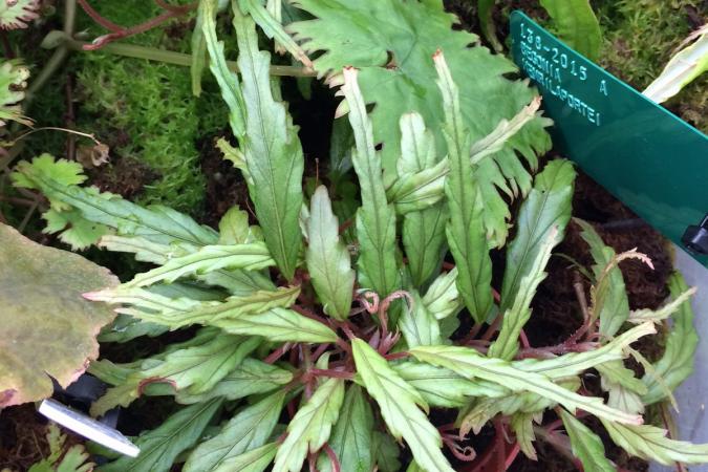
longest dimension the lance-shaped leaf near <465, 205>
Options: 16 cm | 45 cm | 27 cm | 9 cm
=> 9 cm
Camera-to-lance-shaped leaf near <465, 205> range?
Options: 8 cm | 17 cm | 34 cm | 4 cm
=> 34 cm
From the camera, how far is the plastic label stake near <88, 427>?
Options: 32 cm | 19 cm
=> 32 cm
